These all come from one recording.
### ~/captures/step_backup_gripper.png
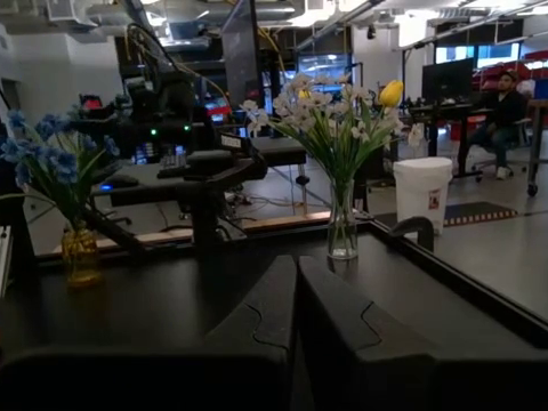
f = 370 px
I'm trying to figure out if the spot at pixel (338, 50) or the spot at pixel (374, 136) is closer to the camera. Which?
the spot at pixel (374, 136)

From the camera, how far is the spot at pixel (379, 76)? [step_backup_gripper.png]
about 5.84 m

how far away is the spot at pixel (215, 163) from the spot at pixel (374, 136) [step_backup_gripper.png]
about 0.32 m

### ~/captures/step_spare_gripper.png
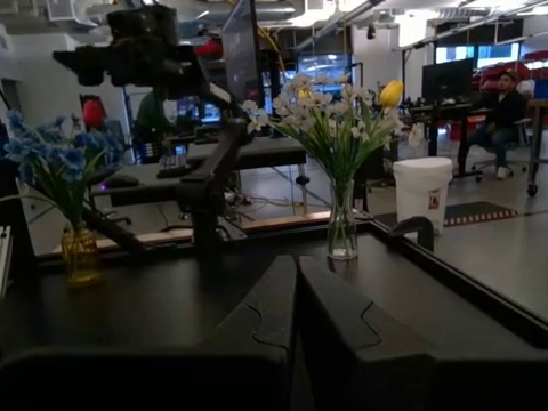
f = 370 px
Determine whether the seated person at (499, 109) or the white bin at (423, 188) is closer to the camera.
the white bin

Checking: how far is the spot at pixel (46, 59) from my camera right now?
about 5.02 m

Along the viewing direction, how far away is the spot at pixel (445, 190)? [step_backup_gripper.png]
about 2.94 m

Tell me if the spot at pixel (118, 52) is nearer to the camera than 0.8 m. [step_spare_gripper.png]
yes

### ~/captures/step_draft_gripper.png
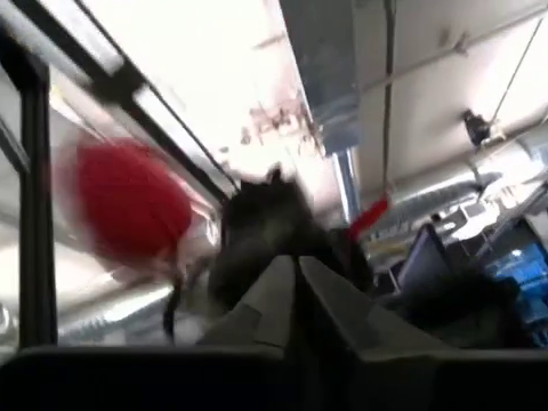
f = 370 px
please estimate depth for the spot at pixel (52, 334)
about 0.45 m

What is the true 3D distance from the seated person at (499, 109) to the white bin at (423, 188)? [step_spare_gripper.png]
about 2.50 m

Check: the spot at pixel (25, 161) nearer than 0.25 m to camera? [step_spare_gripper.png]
no

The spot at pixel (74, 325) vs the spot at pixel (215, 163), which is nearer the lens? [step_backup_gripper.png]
the spot at pixel (74, 325)

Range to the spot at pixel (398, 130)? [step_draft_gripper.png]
about 3.46 m

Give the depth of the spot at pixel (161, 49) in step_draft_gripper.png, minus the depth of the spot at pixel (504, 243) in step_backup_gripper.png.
-0.57 m

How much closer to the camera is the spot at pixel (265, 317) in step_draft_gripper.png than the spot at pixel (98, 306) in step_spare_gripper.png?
0.50 m

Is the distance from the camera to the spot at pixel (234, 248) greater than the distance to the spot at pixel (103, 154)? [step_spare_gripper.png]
yes

